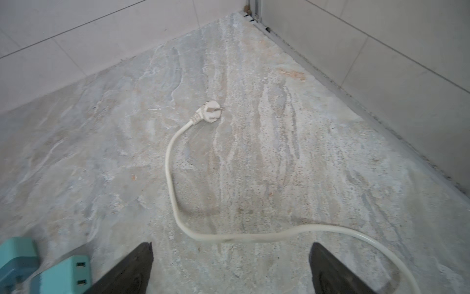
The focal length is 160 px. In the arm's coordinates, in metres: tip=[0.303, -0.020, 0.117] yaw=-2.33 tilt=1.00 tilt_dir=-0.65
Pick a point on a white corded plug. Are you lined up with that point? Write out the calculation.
White corded plug: pixel (208, 112)
Going straight down, the gripper lands at: (240, 256)
Error right in the picture ≈ -0.040 m
Error up in the picture ≈ 0.184 m
Picture right, in the arm's axes = (cos(yaw), sin(yaw)) = (cos(-2.33), sin(-2.33)) = (-0.688, -0.725)
Picture up, in the arm's axes = (-sin(yaw), cos(yaw)) = (0.725, -0.688)
Move = error right × picture right + error up × picture up = -0.040 × (-0.688, -0.725) + 0.184 × (0.725, -0.688) = (0.161, -0.098) m
Target = tip + move = (0.303, -0.020) + (0.161, -0.098) = (0.464, -0.118) m
Distance to move = √(0.161² + (-0.098)²) = 0.188 m
Lined up (within 0.02 m)? 0.188 ≥ 0.02, so no
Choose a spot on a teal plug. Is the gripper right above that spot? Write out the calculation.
Teal plug: pixel (67, 278)
Going straight down, the gripper lands at: (240, 256)
Error right in the picture ≈ -0.189 m
Error up in the picture ≈ -0.019 m
Picture right, in the arm's axes = (cos(yaw), sin(yaw)) = (cos(-2.33), sin(-2.33)) = (-0.688, -0.725)
Picture up, in the arm's axes = (-sin(yaw), cos(yaw)) = (0.725, -0.688)
Move = error right × picture right + error up × picture up = -0.189 × (-0.688, -0.725) + (-0.019) × (0.725, -0.688) = (0.116, 0.150) m
Target = tip + move = (0.303, -0.020) + (0.116, 0.150) = (0.419, 0.130) m
Distance to move = √(0.116² + 0.150²) = 0.190 m
Lined up (within 0.02 m)? 0.190 ≥ 0.02, so no
